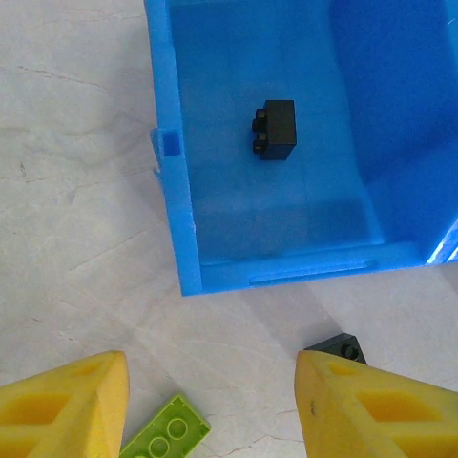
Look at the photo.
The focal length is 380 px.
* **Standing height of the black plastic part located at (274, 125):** 3.5 centimeters
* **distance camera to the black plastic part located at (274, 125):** 24.8 centimeters
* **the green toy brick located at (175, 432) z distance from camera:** 23.8 centimeters
